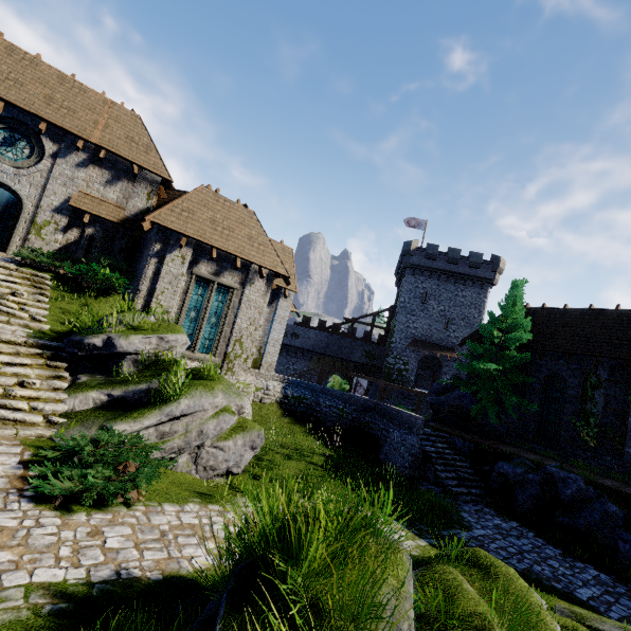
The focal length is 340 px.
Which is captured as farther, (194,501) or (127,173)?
(127,173)

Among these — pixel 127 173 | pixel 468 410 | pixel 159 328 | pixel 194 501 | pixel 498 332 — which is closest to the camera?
pixel 194 501

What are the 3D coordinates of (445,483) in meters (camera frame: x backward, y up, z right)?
(-13.67, -6.88, 5.34)

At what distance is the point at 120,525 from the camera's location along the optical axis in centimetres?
575

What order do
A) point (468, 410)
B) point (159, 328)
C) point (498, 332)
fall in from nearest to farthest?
point (159, 328) → point (468, 410) → point (498, 332)

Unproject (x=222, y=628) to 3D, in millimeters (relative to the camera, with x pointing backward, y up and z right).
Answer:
(-3062, -2823, -827)

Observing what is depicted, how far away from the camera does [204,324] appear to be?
16.2 metres

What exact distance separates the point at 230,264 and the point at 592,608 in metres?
16.8

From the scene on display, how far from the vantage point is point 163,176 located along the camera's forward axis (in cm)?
1704

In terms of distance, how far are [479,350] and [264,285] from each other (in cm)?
1305

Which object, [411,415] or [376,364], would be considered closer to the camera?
[411,415]

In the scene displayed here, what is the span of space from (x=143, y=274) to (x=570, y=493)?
737 inches

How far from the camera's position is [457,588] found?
5.60 meters

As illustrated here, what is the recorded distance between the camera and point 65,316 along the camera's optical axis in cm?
1173

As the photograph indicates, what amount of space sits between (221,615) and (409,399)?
3723 centimetres

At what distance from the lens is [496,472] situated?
14.1 meters

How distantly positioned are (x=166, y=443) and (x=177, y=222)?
10.1m

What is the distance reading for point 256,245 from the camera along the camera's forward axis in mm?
17673

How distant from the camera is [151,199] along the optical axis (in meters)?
17.1

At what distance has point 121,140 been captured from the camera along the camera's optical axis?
16.5 m

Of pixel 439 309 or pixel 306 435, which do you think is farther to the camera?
pixel 439 309

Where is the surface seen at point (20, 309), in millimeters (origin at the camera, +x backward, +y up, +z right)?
(-10633, 168, -8978)

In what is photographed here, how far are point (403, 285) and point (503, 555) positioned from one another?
3339cm
